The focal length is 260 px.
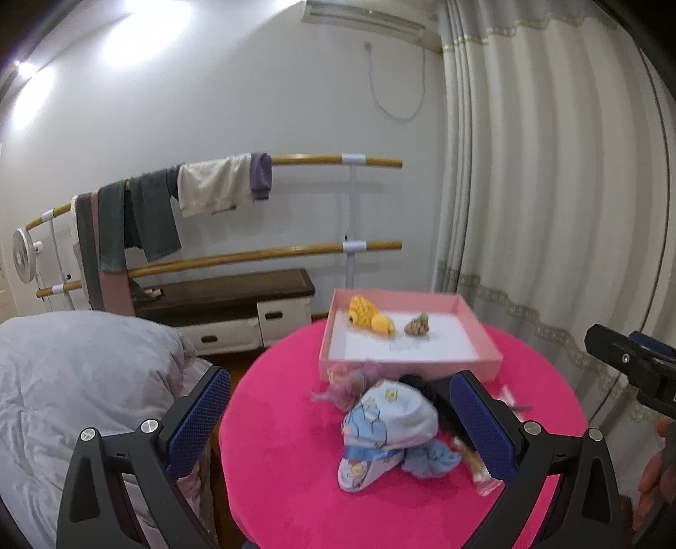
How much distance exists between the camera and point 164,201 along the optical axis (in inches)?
41.24

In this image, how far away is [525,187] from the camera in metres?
1.004

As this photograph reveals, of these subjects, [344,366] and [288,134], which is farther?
[288,134]

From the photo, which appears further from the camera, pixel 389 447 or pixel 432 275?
pixel 432 275

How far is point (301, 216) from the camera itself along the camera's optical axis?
1608 mm

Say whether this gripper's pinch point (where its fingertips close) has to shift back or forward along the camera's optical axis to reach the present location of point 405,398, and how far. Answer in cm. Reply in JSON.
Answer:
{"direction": "forward", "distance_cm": 13.4}

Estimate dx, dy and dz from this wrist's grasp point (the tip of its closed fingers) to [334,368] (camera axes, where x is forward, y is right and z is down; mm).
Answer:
(226, -2, 66)

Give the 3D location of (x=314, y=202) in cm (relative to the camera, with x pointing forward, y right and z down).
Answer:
(159.1, -13.8, -56.8)

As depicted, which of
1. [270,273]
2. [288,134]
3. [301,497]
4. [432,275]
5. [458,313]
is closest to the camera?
[301,497]

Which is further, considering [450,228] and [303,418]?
[450,228]

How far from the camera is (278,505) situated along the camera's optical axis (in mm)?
213

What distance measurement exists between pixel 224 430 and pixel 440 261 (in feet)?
6.098

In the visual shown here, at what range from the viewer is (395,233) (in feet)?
6.085

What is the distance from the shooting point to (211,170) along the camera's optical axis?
1.062 meters

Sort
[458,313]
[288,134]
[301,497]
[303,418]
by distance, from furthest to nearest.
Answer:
[288,134]
[458,313]
[303,418]
[301,497]

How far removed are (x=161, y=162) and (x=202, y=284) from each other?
80.8 cm

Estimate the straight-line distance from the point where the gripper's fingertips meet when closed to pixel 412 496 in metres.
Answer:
0.227

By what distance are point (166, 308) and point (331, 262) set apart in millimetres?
1080

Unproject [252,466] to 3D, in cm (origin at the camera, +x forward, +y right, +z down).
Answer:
(25.7, -9.9, 20.4)

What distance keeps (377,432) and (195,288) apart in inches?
58.37

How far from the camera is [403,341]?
1.652 ft

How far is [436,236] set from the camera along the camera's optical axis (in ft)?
6.444

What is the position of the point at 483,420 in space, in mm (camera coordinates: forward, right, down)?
(79, 54, 46)

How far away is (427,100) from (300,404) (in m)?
2.011

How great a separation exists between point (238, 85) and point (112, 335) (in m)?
1.470

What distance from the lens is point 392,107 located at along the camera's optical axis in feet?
4.678

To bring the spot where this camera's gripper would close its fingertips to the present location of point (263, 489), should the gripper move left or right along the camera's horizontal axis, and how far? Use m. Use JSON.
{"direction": "left", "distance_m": 0.081}
